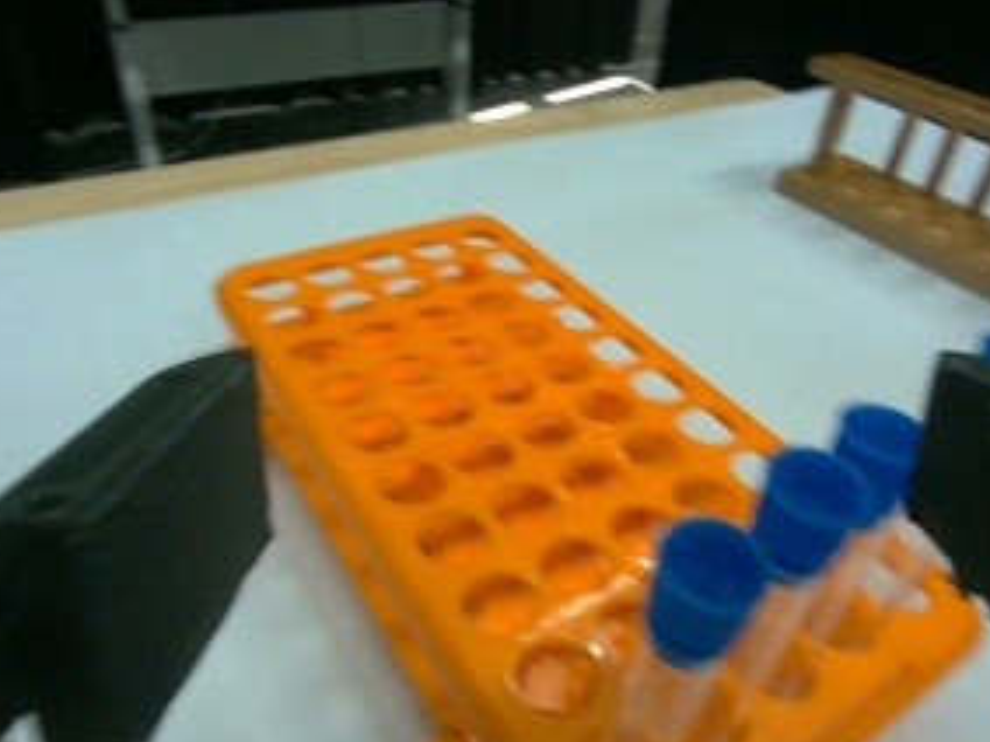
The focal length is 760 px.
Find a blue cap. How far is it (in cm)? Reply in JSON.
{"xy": [820, 495], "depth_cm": 12.1}
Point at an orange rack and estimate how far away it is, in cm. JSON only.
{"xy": [498, 439], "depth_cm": 22.4}
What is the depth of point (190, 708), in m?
0.202
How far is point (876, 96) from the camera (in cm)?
43.2
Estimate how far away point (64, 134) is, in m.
1.962
